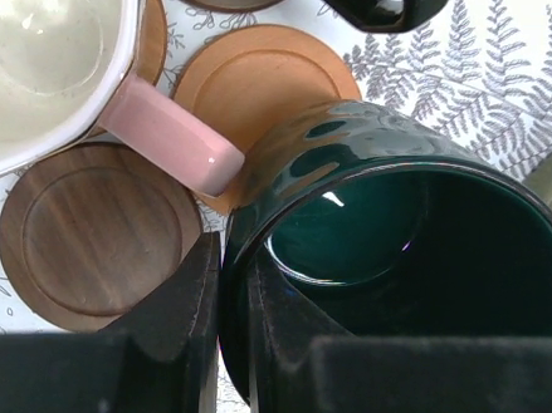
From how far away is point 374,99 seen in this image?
0.236m

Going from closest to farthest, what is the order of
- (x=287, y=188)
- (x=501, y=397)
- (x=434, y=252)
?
(x=501, y=397) < (x=287, y=188) < (x=434, y=252)

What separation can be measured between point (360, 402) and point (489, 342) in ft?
0.033

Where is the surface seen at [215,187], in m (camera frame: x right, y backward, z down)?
(-0.017, -0.135, -0.005)

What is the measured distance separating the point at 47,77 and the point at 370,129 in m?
0.141

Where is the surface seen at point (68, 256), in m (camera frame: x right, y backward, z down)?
(-0.093, -0.215, 0.023)

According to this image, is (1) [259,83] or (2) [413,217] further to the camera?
(1) [259,83]

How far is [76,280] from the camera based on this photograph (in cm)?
21.8

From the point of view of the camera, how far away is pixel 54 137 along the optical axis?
9.7cm

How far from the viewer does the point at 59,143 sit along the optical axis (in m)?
0.098

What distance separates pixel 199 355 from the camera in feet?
0.258

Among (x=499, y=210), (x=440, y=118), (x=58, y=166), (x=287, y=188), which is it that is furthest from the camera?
(x=440, y=118)

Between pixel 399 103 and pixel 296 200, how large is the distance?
0.470 ft

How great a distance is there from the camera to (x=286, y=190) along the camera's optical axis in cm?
12.2

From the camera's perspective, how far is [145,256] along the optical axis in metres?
0.223

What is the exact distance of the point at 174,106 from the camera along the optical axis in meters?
0.121

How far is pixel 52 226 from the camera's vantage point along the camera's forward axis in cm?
21.1

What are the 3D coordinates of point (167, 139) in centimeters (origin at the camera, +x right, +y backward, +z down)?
(-2.8, -12.4, -1.7)

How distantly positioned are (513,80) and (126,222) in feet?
0.655

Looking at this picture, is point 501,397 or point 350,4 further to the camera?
point 350,4

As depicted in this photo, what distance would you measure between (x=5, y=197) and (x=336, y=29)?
6.58 inches

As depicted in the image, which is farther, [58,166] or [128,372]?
[58,166]
